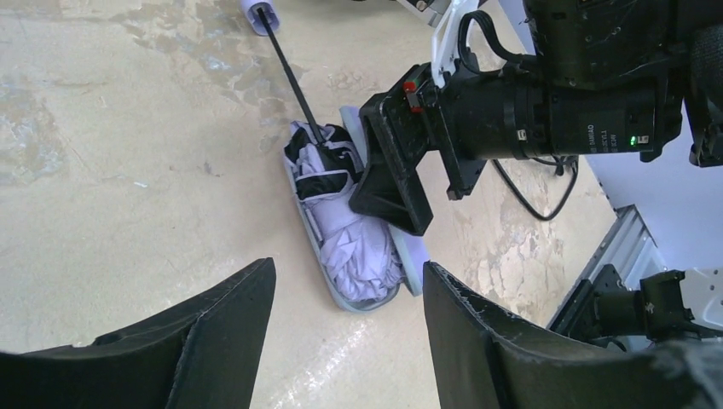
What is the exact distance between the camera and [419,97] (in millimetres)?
227

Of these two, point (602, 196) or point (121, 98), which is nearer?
point (121, 98)

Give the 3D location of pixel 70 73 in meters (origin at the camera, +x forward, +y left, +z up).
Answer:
(0.283, 0.231, 0.103)

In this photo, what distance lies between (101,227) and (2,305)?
70mm

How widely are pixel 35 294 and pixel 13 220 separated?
5.2cm

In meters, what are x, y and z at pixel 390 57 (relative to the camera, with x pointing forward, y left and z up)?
(0.485, -0.031, 0.196)

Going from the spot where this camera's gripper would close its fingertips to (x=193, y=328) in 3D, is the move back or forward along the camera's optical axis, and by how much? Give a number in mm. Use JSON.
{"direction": "back", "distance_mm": 70}

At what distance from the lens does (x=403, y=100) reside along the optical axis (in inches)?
9.13

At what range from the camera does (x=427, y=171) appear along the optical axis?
462mm

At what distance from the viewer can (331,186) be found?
31.5cm

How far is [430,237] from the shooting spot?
1.431 ft

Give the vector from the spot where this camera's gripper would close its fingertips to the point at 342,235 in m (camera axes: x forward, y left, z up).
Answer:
(0.161, 0.013, 0.000)

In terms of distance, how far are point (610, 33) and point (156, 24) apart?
354mm

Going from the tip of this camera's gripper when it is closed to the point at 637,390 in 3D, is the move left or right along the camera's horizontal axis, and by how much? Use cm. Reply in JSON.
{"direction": "right", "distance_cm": 3.5}

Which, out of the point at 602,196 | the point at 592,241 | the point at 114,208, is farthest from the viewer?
the point at 602,196

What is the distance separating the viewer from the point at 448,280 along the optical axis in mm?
116

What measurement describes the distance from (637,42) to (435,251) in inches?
11.70

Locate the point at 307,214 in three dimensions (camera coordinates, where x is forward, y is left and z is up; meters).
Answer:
(0.325, 0.052, -0.007)

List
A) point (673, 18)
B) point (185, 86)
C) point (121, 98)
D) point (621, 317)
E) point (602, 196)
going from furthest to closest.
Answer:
point (602, 196) → point (621, 317) → point (185, 86) → point (121, 98) → point (673, 18)

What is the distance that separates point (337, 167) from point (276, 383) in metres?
0.19

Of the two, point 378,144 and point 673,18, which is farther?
point 378,144

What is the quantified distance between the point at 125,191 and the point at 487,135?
0.882ft

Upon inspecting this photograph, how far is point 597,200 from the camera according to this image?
674 millimetres

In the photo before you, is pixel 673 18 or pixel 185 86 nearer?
pixel 673 18

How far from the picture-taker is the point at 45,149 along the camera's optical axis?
26.2cm

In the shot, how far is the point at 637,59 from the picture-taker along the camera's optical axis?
174 millimetres

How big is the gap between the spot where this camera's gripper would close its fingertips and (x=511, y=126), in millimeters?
136
